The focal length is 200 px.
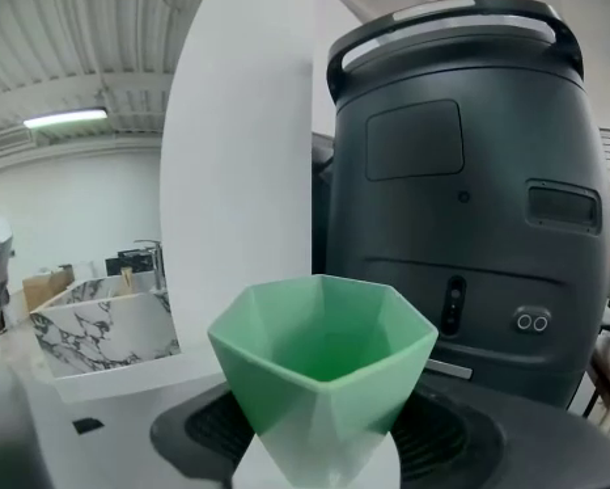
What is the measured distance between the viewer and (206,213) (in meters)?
0.26

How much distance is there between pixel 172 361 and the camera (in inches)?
8.06

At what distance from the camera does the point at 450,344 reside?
0.725 feet

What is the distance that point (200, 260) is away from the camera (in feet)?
0.85

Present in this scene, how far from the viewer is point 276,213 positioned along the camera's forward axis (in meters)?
0.32

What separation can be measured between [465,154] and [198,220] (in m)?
0.37

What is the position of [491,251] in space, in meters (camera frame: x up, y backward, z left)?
(0.000, -0.194, -0.240)

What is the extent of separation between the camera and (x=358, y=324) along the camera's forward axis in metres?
0.08

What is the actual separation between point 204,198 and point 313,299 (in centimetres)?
23.8

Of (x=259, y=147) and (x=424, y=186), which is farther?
(x=259, y=147)

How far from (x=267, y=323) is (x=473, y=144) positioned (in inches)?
12.75

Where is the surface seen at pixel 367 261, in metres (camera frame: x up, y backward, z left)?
(-0.028, -0.328, -0.107)

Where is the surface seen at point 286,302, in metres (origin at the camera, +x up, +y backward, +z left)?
(-0.026, -0.086, 0.009)

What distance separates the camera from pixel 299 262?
35.2 cm

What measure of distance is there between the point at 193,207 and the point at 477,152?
38.7 centimetres

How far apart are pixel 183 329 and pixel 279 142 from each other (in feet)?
1.05

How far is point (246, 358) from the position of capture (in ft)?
0.14

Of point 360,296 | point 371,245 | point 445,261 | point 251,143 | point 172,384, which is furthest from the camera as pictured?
point 371,245

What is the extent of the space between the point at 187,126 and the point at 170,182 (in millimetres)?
81

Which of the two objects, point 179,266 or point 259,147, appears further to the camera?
point 259,147

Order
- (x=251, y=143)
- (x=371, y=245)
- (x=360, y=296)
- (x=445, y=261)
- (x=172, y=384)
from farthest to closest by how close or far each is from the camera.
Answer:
(x=371, y=245), (x=251, y=143), (x=445, y=261), (x=172, y=384), (x=360, y=296)

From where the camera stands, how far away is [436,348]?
9.20 inches
